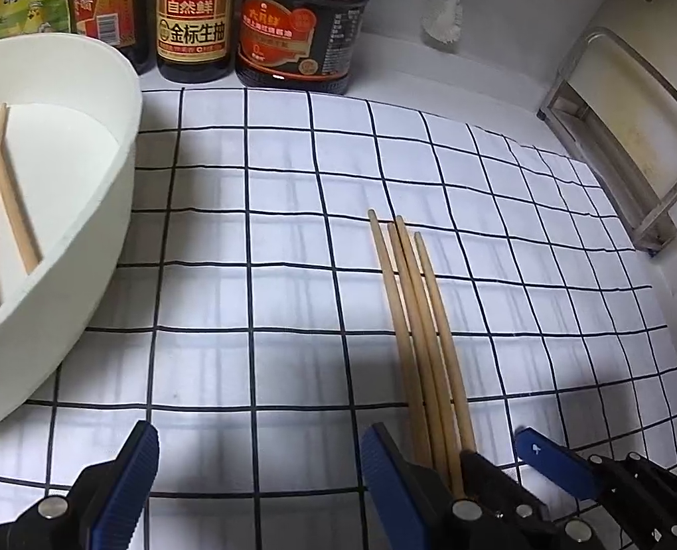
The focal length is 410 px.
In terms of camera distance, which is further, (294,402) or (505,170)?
(505,170)

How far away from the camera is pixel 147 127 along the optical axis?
25.4 centimetres

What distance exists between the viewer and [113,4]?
0.23m

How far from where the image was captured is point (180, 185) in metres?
0.23

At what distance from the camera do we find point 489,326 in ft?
0.77

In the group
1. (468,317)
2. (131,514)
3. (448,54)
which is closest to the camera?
(131,514)

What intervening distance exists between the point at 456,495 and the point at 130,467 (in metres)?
0.15

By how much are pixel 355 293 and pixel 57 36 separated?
25.2 cm

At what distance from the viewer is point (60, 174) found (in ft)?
0.62

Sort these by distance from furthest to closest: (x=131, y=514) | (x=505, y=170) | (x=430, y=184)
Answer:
(x=505, y=170) → (x=430, y=184) → (x=131, y=514)

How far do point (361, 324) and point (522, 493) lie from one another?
4.58 inches

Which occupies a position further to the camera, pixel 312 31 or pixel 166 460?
pixel 312 31

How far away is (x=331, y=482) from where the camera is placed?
0.528 ft

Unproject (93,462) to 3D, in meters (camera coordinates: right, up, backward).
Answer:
(-0.102, -0.078, -0.135)

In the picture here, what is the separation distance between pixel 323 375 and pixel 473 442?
8.6 centimetres

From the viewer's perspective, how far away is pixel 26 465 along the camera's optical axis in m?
0.12

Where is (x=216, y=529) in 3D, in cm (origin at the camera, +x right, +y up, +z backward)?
(-4.6, -10.3, -13.6)

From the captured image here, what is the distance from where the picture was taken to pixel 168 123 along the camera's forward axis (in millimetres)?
257

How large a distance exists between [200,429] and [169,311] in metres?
0.06

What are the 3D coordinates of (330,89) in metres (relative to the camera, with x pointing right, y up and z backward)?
(-0.001, 0.156, -0.319)

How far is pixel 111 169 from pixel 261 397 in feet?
0.38

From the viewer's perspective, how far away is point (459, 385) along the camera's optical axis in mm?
204
